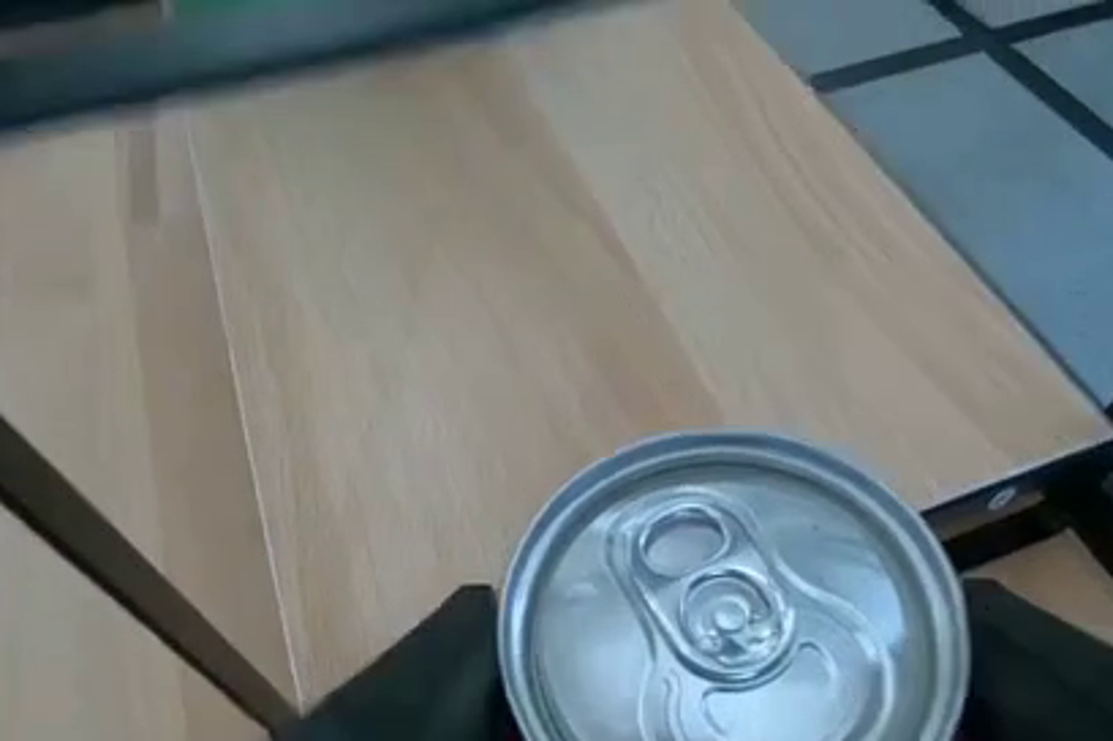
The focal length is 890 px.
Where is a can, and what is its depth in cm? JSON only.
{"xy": [736, 630], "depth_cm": 10.1}
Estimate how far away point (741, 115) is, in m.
0.28
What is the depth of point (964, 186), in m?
1.68
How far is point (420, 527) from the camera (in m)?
0.20
